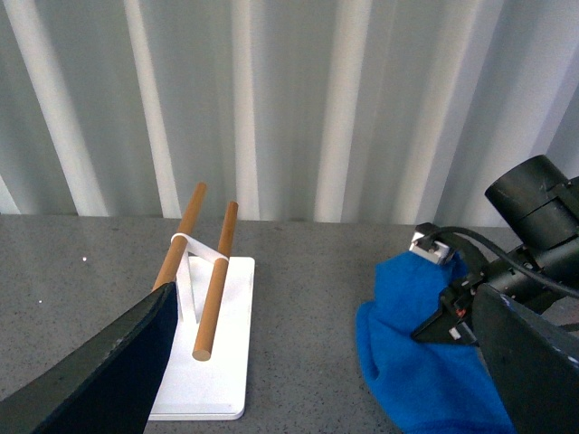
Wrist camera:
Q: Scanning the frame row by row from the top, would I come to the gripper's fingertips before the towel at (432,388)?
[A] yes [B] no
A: A
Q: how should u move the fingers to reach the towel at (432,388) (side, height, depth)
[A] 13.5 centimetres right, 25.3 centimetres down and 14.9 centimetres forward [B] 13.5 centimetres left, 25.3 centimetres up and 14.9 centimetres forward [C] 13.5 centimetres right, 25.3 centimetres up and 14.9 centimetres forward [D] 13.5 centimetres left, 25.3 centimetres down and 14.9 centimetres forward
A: A
